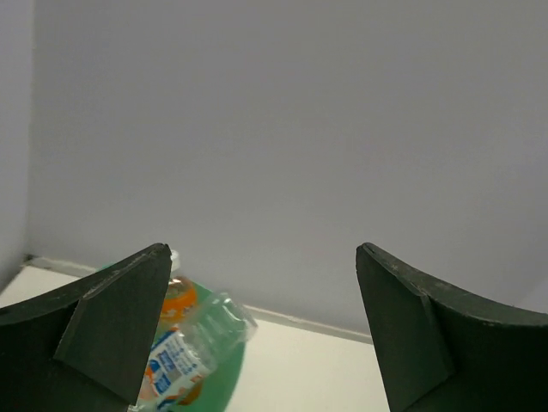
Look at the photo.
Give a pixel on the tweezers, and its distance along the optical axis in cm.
The camera can't see the tweezers from here.
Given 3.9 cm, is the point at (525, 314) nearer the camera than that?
No.
